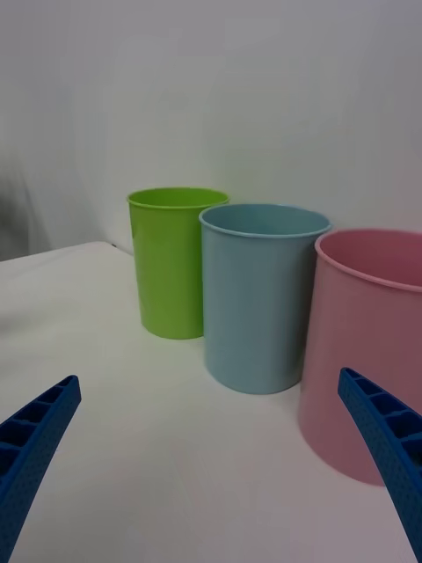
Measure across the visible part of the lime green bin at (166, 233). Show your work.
True span ≈ 26.9 cm
Opposite edges: (178, 187), (178, 338)
Span in the image = 338 - 187 = 151 px
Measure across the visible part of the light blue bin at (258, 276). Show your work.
True span ≈ 26.7 cm
Opposite edges: (265, 204), (265, 393)
Span in the image = 393 - 204 = 189 px
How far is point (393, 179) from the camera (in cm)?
39.6
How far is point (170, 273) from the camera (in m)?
0.525
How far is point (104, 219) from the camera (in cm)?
99.4
